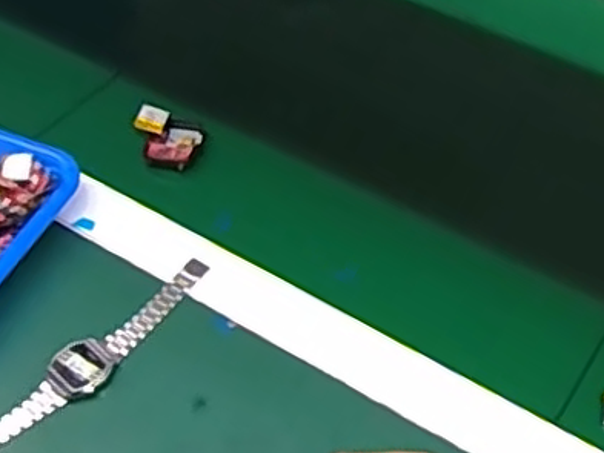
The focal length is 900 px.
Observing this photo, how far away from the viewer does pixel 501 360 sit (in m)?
0.569

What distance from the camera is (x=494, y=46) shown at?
1266 millimetres

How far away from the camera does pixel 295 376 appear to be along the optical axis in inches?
19.95

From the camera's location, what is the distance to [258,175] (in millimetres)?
612

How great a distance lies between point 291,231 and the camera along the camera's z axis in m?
0.597

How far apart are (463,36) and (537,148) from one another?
197 millimetres

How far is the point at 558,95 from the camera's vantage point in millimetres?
1276

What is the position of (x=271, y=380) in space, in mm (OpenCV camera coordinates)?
(-17, 88, 509)

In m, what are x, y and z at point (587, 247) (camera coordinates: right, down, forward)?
(0.431, 0.033, 1.347)

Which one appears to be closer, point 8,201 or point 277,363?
point 277,363

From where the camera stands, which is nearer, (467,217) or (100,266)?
(100,266)

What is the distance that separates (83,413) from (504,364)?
0.261 m

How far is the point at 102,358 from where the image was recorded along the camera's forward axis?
1.709 feet

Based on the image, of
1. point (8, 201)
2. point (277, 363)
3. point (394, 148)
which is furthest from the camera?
point (394, 148)

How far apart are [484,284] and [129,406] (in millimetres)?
240

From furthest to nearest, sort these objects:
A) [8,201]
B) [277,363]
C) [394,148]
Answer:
[394,148], [8,201], [277,363]

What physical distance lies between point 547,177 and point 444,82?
0.208 metres

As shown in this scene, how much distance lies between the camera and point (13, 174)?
58.5 cm

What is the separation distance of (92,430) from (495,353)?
9.99 inches

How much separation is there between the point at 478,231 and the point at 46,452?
100.3 centimetres

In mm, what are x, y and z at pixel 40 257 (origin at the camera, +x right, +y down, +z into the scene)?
(-159, 19, 554)

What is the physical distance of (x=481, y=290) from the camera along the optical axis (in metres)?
0.585

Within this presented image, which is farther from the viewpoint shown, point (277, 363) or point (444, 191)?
point (444, 191)
